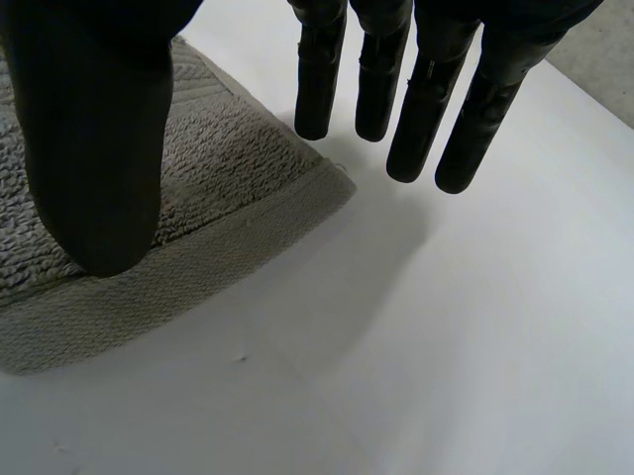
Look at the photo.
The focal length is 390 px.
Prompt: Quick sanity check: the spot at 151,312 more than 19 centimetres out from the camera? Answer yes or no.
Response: no

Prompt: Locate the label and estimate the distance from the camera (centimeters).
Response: not in view

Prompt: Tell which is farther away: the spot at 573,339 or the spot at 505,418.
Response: spot at 573,339

